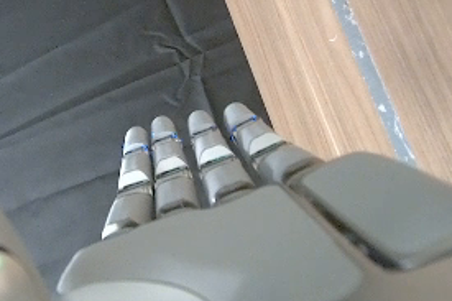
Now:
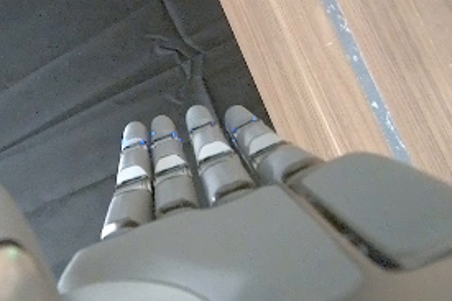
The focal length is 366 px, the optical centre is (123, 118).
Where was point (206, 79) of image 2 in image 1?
[205, 80]
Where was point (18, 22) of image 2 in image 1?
[15, 12]
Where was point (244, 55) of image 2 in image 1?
[247, 57]
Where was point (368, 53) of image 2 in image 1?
[376, 48]
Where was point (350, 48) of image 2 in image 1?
[357, 43]
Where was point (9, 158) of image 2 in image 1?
out of view
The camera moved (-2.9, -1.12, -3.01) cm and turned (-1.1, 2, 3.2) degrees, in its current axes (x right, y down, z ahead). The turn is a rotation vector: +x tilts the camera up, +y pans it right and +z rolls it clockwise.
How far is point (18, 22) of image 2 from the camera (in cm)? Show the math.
Same point in image 1: (15, 12)
Lens distortion: small, but non-square pixels can throw off triangulation
Depth by eye ≈ 61.5 cm
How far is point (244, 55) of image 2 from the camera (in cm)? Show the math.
Same point in image 1: (247, 57)
Lens distortion: small, but non-square pixels can throw off triangulation
Depth by eye ≈ 55.4 cm
